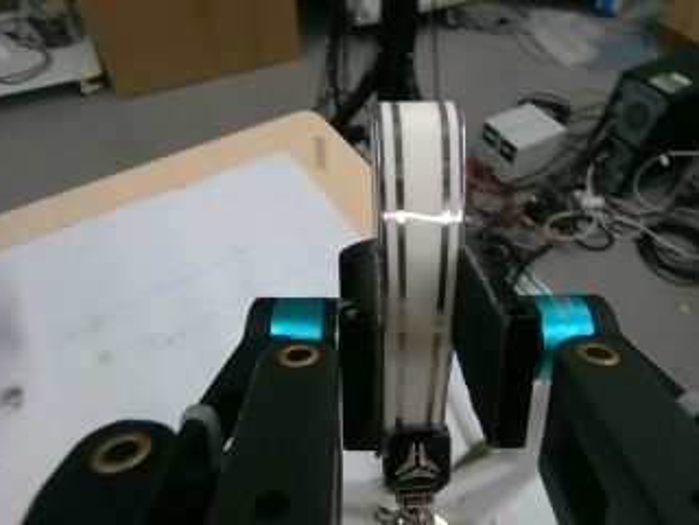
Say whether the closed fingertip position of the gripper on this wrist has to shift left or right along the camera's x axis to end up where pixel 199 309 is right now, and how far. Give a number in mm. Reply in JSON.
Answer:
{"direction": "left", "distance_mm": 153}

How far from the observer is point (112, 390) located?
15.79 inches

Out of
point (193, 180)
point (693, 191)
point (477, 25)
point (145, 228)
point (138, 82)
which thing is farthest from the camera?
point (477, 25)

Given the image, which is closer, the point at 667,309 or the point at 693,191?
the point at 667,309

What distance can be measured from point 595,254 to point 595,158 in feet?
1.118

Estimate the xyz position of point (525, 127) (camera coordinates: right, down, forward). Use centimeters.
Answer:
(54.7, -41.8, 145.2)

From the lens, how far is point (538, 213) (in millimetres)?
1411

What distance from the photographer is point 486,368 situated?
3.06 inches

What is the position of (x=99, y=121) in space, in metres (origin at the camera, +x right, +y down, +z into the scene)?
(-0.890, -0.503, 1.721)

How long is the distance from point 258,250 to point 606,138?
4.330ft

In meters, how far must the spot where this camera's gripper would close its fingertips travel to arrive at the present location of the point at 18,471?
0.390

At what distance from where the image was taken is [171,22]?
168.6 centimetres

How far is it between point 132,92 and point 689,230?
1.937 meters

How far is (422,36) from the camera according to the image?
2.166m

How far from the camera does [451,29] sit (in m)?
2.209

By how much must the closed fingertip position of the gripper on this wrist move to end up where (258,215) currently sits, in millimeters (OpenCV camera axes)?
(-113, -58, 416)

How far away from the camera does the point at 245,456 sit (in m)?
0.050

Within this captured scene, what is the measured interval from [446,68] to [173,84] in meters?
1.102

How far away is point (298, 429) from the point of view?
0.053 metres

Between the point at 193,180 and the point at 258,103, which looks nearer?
the point at 193,180

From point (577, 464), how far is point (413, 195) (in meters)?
0.047

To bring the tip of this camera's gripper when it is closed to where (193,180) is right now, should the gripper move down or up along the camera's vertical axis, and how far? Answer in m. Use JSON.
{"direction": "up", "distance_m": 0.107}

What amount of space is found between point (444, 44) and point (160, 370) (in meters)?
2.092

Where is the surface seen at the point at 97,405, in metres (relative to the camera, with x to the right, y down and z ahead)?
(-0.204, 0.116, 0.392)

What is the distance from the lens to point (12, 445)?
1.228ft

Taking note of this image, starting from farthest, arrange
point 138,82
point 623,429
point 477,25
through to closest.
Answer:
point 477,25 → point 138,82 → point 623,429

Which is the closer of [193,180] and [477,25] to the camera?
[193,180]
